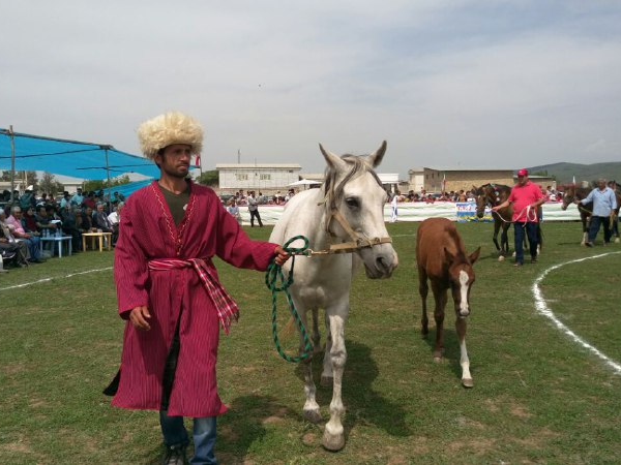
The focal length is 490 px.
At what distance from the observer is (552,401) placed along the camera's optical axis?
424cm

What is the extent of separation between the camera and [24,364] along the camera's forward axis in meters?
5.14

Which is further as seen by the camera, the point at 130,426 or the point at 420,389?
the point at 420,389

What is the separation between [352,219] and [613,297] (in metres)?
6.64

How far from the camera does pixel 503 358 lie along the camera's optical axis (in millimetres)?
5378

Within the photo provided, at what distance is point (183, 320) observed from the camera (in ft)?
9.46

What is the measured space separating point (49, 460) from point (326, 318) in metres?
2.20

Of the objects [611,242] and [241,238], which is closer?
[241,238]

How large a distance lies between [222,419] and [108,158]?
1845cm

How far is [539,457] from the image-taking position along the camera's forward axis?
335cm

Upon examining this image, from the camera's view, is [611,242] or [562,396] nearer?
[562,396]

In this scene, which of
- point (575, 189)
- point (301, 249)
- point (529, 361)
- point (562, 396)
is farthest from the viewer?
point (575, 189)

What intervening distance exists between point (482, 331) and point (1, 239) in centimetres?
1135

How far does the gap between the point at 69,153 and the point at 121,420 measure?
1658 cm

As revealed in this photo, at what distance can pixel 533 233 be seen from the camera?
11348 mm

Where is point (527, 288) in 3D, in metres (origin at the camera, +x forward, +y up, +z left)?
(8.93, -1.01, -3.88)

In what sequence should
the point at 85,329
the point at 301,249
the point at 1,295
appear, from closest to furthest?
the point at 301,249 < the point at 85,329 < the point at 1,295

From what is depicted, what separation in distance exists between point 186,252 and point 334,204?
1.13m

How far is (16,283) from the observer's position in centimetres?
983

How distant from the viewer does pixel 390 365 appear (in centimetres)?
520

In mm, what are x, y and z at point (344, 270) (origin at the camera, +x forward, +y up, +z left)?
(3925, -300, -266)

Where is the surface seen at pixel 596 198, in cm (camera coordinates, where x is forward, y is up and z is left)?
(1502, 101, -860)

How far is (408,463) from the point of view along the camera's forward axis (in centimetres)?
328
